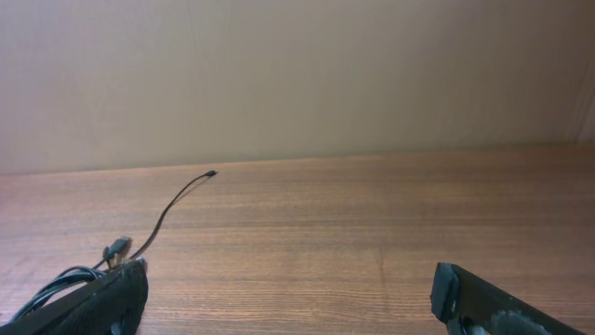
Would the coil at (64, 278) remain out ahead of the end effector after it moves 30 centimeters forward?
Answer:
no
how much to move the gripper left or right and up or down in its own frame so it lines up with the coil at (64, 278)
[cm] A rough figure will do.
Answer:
25 centimeters left / 18 centimeters down.
